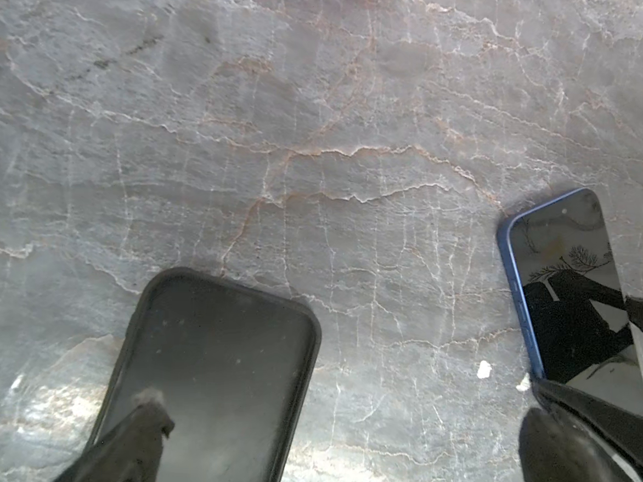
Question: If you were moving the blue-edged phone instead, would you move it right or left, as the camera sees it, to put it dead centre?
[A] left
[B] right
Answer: [A] left

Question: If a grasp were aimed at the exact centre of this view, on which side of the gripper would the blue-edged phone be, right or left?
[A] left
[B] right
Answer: [B] right

